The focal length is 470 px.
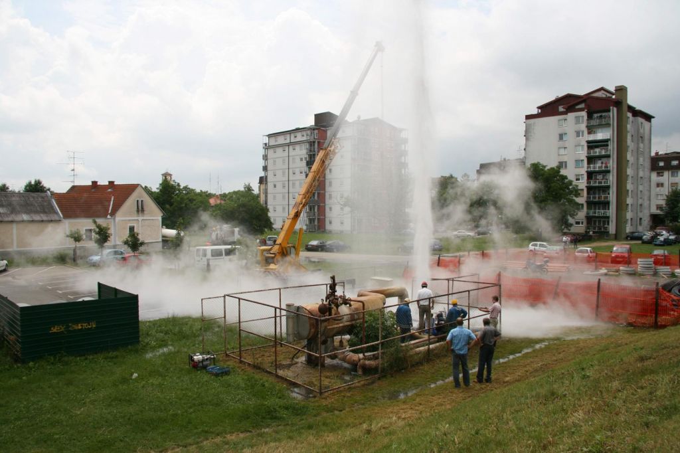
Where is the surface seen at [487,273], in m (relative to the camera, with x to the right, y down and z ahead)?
(8.29, 2.68, 26.44)

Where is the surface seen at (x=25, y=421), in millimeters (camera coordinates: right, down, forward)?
(-5963, 3696, 8891)

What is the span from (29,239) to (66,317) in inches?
1417

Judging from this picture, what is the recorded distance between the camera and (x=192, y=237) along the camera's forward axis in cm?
4681

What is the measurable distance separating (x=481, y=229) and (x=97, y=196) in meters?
42.7

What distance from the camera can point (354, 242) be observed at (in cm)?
5422

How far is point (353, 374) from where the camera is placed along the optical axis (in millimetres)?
11930

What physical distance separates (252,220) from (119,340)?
4282 centimetres

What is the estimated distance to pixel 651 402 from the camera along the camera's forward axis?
6453mm

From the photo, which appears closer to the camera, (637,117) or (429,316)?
(429,316)

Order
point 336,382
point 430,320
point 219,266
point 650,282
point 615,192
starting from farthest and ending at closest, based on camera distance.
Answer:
1. point 615,192
2. point 219,266
3. point 650,282
4. point 430,320
5. point 336,382

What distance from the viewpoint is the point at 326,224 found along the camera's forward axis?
78.0 meters

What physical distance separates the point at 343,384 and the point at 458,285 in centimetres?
1367

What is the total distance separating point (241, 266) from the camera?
29000 millimetres

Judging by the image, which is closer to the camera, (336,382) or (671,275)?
(336,382)

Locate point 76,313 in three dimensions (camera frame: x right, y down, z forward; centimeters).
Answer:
(-742, 244, 1322)

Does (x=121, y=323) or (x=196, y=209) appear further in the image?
(x=196, y=209)

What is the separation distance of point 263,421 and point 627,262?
3081cm

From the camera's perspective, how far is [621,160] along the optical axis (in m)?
63.6

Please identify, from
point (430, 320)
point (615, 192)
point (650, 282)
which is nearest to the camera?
point (430, 320)

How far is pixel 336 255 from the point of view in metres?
46.1

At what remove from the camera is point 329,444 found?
25.6 feet

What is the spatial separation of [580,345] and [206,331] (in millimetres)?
11969
